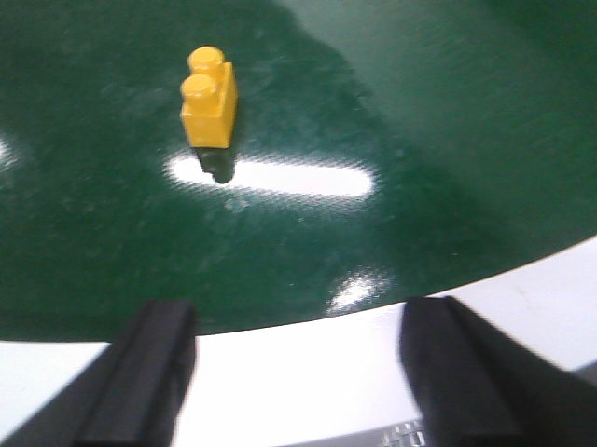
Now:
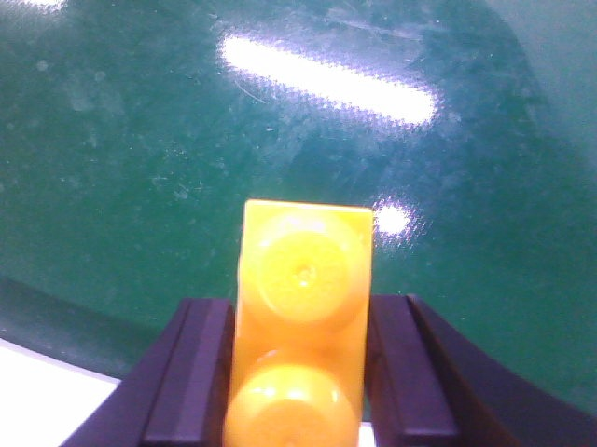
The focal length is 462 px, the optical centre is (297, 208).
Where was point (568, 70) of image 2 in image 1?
[388, 58]
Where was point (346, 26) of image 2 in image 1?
hidden
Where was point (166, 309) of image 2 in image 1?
[77, 292]
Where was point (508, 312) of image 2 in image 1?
[372, 233]
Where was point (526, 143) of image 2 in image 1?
[364, 113]
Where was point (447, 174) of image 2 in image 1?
[306, 145]
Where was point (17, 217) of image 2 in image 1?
out of view
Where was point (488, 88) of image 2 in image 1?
[328, 82]
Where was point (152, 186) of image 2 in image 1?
[56, 200]
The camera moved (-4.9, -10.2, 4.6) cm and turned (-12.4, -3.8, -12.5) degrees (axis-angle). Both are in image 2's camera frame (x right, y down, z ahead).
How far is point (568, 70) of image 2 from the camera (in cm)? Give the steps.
Same point in image 1: (388, 58)
Lens distortion: small
Without the rotation = (388, 58) rotated by (12.4, 3.8, 12.5) degrees = (477, -35)
Parallax in y = -35 - 70 = -105 px
Pixels from centre = -35 - 208 = -243 px
Depth = (focal length · move down - pixels from centre · move ahead) / parallax = (462 · (-10.2) - (-243) · 4.6) / (-105) = (-4712.4 - (-1117.8)) / (-105) = -3594.6 / (-105) = 34.2 cm
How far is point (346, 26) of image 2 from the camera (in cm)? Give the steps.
Same point in image 1: hidden, so can't triangulate
Estimated depth ≈ 35.0 cm
